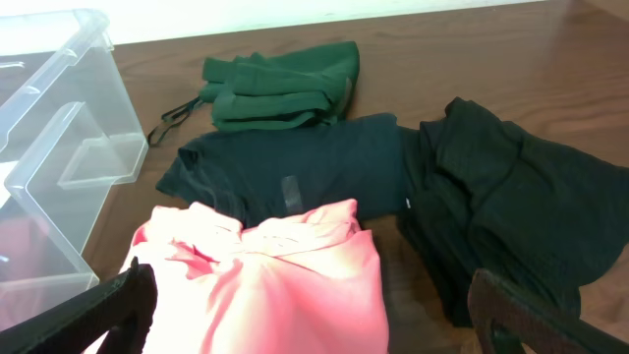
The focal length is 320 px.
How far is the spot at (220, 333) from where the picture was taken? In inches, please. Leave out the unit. 6.7
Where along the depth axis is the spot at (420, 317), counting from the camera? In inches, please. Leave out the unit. 8.4
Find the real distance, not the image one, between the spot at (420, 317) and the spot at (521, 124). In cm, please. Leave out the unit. 25.3
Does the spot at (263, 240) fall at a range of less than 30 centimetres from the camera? Yes.
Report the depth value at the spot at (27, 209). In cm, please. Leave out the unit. 18.1
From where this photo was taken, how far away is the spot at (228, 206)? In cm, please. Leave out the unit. 24.1
